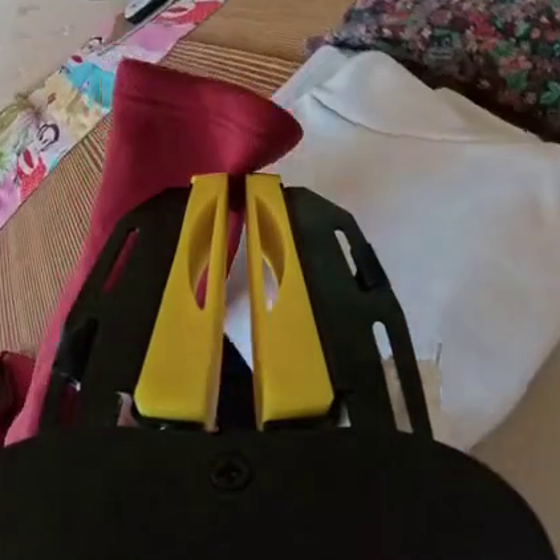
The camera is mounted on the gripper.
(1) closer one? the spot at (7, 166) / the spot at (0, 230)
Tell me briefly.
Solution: The spot at (0, 230).
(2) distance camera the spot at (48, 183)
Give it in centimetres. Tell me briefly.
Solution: Looks like 97.8 centimeters.
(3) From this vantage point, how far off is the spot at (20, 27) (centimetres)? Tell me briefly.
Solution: Looks like 128.0 centimeters.
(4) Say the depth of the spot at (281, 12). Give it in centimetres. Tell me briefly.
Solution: Approximately 80.7 centimeters.
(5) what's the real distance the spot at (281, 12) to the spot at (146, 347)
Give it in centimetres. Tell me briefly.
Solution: Roughly 101.7 centimeters.
